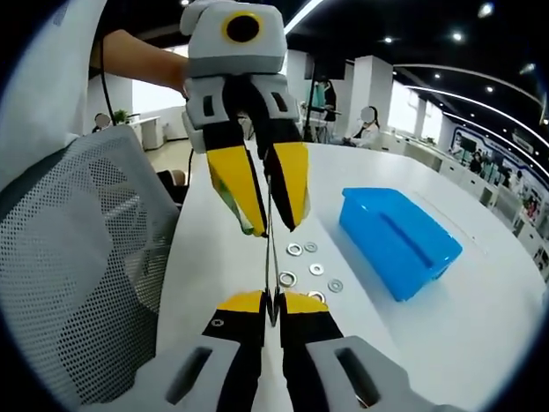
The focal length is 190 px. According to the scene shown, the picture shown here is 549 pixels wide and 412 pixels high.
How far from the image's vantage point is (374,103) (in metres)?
3.277

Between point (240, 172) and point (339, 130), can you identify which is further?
point (339, 130)

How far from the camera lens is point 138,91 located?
9.629 feet

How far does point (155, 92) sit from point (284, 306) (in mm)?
4941

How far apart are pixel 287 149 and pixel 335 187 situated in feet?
1.004

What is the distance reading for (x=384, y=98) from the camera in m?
3.227

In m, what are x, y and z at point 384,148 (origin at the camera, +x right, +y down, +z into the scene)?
(2.366, -1.241, 3.374)

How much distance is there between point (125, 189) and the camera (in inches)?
7.07

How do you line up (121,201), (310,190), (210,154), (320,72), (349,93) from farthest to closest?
(349,93) > (320,72) > (310,190) > (121,201) > (210,154)

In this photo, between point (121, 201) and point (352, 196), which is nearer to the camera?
point (121, 201)

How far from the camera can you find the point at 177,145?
11.618 feet

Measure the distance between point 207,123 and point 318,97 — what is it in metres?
1.964

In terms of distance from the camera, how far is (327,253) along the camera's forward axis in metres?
0.212

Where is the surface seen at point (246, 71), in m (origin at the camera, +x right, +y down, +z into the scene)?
(-0.022, -0.107, 0.120)

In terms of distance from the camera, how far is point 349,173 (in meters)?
0.470

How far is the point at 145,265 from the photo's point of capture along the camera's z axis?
0.567 feet

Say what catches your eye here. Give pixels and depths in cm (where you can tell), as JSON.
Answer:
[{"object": "tweezers", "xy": [270, 267]}, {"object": "blue container", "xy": [401, 235], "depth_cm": 24.3}]

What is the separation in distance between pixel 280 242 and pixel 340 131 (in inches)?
183.18
